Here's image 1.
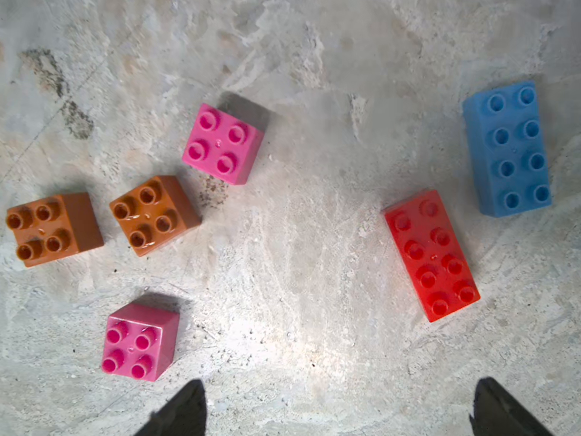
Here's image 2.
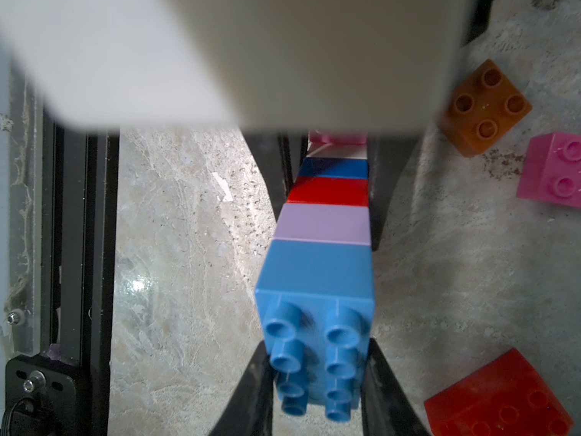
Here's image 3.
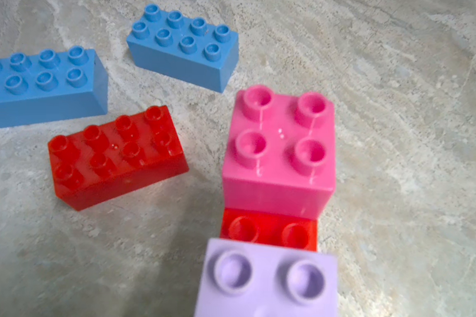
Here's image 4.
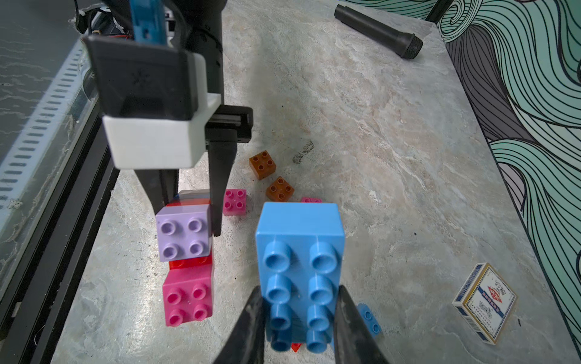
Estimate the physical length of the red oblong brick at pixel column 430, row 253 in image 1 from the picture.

64 mm.

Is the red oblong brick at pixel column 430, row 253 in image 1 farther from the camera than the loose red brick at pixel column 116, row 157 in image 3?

Yes.

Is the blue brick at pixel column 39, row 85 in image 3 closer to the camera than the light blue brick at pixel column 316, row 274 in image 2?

No.

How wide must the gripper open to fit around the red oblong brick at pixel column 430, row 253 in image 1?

32 mm.

